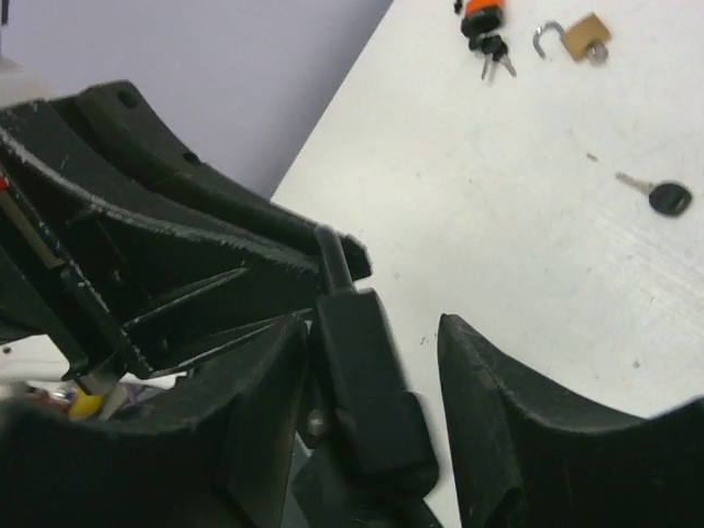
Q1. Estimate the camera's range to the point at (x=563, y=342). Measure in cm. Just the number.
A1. 39.4

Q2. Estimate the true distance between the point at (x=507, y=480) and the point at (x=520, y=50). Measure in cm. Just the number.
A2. 52.4

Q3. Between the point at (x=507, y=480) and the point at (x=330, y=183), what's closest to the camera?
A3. point at (x=507, y=480)

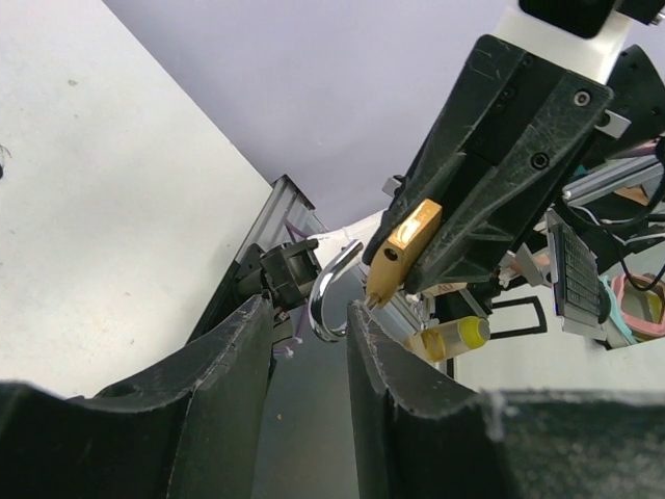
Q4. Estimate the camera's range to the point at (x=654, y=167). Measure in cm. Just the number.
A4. 67.9

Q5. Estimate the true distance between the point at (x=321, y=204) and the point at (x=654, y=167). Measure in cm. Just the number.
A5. 55.3

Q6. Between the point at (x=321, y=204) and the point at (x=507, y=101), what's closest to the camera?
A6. point at (x=507, y=101)

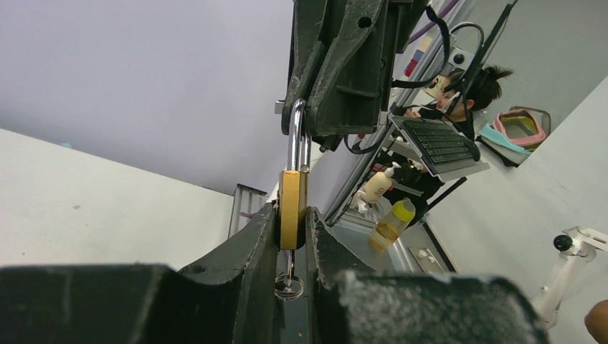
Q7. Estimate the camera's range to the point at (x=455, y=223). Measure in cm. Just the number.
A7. 266.7

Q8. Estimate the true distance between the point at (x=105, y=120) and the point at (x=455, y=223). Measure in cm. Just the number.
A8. 268.3

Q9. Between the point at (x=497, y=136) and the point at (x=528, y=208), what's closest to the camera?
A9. point at (x=528, y=208)

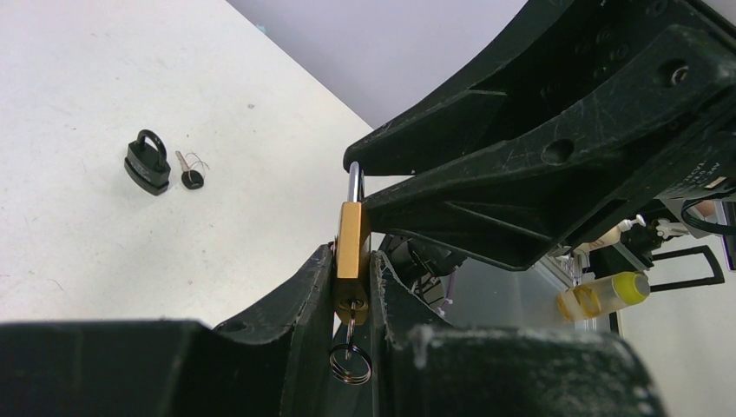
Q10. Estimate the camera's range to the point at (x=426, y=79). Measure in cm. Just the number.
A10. 73.2

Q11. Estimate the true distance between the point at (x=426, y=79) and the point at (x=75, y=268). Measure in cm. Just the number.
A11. 63.1

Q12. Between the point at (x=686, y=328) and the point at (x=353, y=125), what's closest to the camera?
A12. point at (x=353, y=125)

